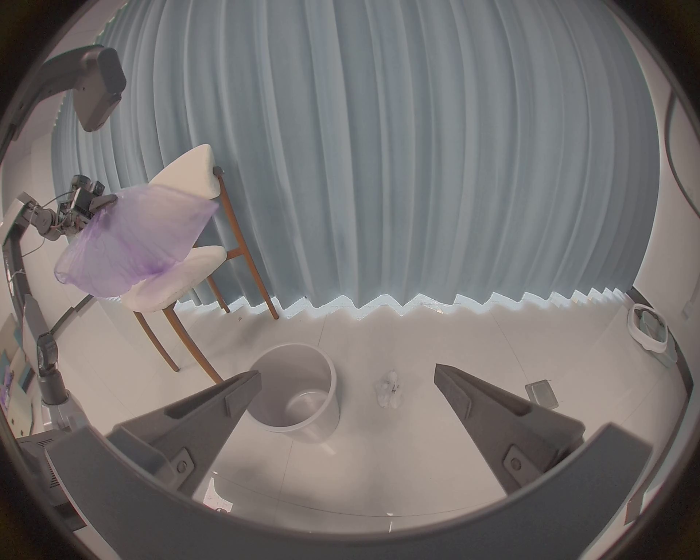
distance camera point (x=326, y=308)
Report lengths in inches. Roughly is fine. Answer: 35 inches
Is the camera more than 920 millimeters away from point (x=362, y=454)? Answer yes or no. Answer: no
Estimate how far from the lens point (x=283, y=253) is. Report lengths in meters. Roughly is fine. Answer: 0.83 meters
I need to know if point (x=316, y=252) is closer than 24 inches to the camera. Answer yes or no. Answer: no
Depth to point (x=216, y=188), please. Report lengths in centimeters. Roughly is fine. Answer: 49 centimeters
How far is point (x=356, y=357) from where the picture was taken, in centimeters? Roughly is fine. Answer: 65 centimeters
